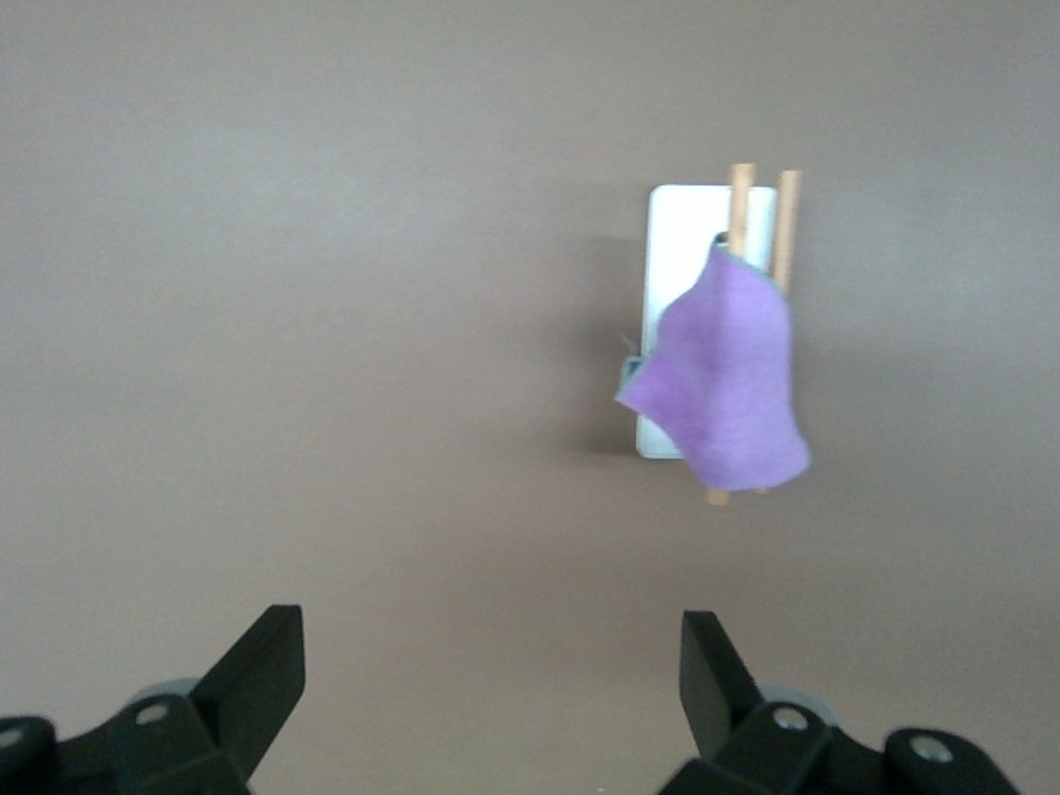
Edge to edge, how wide is the purple towel? -> 0.134 m
